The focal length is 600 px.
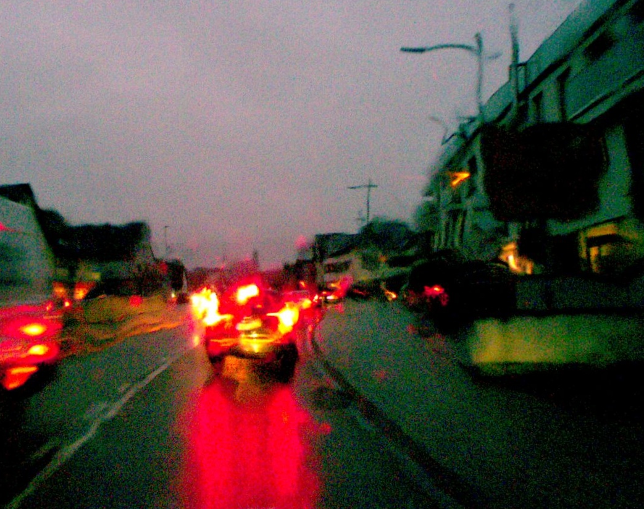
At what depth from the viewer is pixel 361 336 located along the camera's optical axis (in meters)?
18.1

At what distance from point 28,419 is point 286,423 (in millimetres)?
2889

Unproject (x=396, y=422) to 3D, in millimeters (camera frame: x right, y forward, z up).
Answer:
(795, 6994, -1892)

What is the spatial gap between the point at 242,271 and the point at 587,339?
19.0 ft

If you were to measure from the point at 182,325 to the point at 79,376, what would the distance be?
214cm

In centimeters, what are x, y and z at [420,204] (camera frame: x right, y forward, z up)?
(163, 1108, 83)

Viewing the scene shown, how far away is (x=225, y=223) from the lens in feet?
37.0

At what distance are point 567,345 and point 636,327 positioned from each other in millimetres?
1074

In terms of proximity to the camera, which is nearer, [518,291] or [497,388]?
[497,388]

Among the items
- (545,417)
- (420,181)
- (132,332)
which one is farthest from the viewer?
(132,332)

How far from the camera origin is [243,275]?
37.4 feet

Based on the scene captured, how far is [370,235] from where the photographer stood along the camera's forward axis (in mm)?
43285

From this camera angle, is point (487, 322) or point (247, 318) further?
point (247, 318)

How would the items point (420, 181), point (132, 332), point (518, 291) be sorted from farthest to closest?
point (132, 332), point (518, 291), point (420, 181)

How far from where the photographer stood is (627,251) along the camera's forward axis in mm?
10615

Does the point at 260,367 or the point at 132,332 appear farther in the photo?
the point at 132,332

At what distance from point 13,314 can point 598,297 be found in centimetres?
1660

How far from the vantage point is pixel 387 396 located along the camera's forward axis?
28.4ft

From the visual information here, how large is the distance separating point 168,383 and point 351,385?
9.90 feet

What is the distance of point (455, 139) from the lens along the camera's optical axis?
10.9m

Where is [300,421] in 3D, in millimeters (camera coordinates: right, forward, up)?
(-282, 6887, -1906)

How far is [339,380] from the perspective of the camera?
33.5 feet

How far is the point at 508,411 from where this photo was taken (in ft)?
24.1
